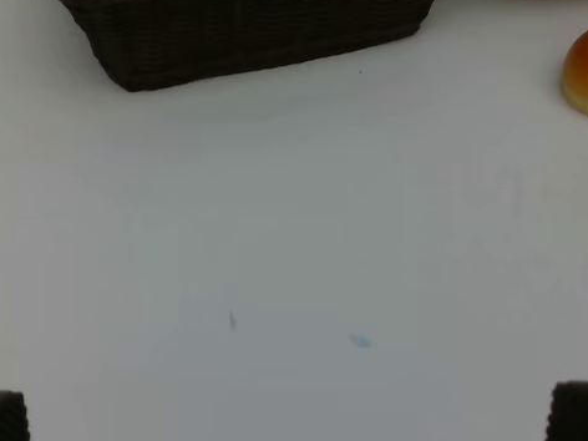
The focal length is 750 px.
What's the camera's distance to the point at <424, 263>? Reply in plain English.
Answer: It's 46.2 cm away.
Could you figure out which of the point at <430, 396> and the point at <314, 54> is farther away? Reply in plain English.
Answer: My answer is the point at <314, 54>.
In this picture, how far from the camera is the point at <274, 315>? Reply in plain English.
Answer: Looks like 43.5 cm.
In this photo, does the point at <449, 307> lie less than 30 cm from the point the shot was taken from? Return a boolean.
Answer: false
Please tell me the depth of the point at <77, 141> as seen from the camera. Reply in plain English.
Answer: It's 50.7 cm away.
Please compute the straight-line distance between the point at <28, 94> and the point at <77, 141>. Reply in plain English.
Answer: approx 6.0 cm
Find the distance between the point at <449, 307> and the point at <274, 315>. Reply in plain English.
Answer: approx 10.2 cm
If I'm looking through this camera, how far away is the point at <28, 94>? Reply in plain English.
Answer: I'd estimate 53.1 cm.
